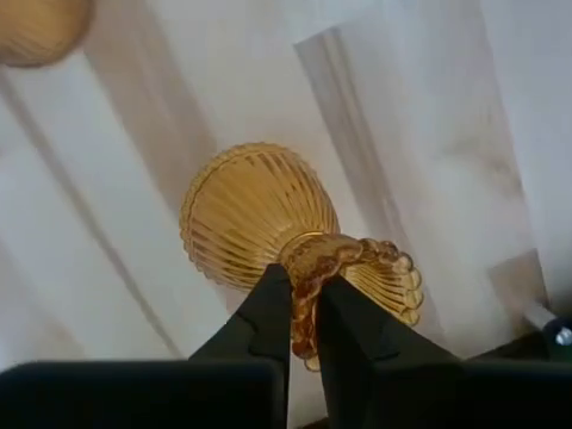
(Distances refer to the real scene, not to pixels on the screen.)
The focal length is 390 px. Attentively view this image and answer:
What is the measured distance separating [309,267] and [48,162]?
0.513ft

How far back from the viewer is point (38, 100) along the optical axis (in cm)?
17.6

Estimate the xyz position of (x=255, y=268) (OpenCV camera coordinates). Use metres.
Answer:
(-0.010, 0.018, 0.125)

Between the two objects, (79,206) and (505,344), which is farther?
(505,344)

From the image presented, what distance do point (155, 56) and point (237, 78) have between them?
3.9 centimetres

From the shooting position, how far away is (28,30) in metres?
0.14

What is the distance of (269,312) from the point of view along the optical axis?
0.244 feet

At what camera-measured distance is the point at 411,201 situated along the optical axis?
0.22m

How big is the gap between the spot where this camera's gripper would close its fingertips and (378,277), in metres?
0.02

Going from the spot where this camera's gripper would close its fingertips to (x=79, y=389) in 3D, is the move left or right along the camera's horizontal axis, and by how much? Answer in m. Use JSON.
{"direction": "left", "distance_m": 0.023}

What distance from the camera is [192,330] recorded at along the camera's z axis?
0.23 metres

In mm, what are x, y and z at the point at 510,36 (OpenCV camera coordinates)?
(109, -86, 193)

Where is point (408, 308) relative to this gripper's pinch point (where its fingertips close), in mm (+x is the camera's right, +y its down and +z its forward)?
(31, 8, 5)

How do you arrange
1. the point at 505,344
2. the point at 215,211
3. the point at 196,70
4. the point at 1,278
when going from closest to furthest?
the point at 215,211 < the point at 196,70 < the point at 1,278 < the point at 505,344

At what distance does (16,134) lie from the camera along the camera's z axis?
0.18 metres

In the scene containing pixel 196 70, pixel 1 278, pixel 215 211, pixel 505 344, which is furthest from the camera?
pixel 505 344

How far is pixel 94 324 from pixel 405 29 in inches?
9.04

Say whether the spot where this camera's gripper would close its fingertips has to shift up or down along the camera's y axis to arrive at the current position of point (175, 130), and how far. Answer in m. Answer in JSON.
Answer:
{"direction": "up", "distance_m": 0.061}

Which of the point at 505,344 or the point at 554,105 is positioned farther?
the point at 505,344

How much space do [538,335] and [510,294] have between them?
34 mm

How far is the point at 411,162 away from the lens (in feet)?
0.69

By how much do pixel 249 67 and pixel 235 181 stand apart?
0.250ft

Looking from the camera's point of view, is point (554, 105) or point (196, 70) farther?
point (554, 105)

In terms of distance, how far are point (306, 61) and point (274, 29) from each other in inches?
0.82

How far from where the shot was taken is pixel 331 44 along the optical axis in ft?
0.60

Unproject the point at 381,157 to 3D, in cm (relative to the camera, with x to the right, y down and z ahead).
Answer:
(5.0, -3.0, 20.6)

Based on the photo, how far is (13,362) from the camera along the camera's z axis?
0.728 ft
